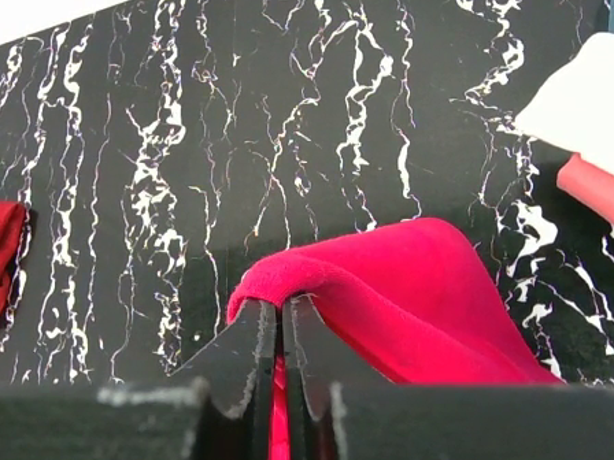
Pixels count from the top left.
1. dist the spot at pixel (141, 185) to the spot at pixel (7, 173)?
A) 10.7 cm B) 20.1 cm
B)
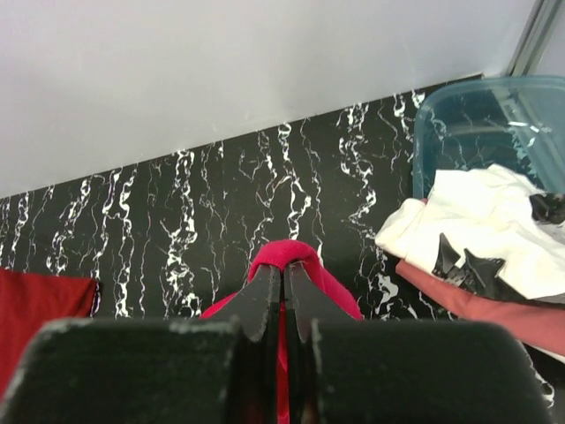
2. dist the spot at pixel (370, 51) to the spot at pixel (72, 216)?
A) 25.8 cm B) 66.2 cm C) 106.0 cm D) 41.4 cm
B)
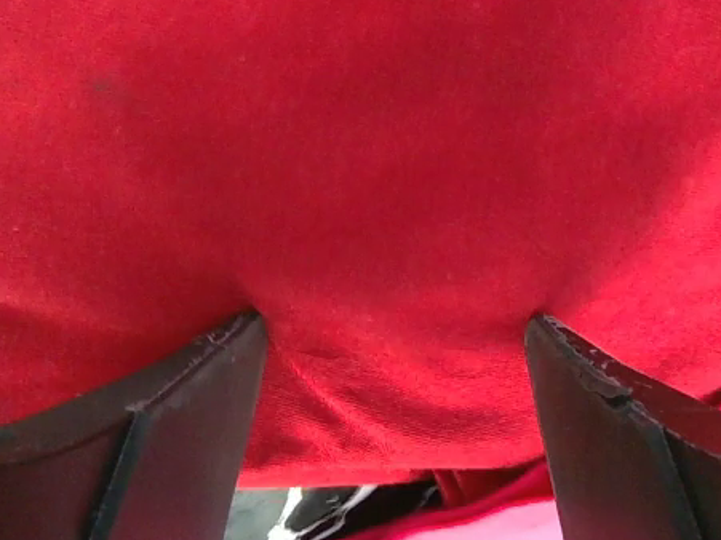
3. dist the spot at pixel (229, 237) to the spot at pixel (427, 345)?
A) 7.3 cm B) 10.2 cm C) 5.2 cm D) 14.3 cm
C)
